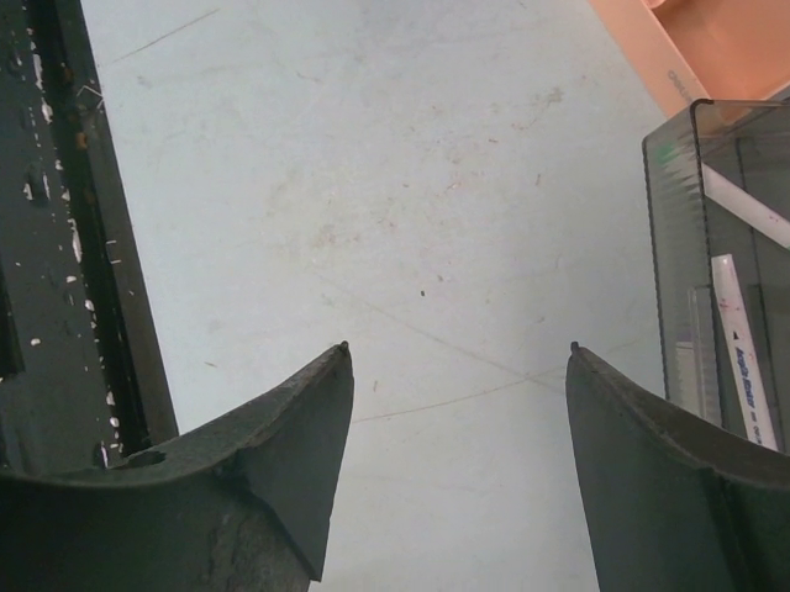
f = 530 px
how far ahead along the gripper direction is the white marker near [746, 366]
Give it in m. 0.067m
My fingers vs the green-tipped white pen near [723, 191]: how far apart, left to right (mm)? 141mm right
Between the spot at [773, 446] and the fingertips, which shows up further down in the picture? the spot at [773, 446]
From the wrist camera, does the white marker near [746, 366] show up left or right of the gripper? right
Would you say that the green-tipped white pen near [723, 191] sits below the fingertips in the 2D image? no
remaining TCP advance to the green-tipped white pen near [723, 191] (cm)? 14.1cm
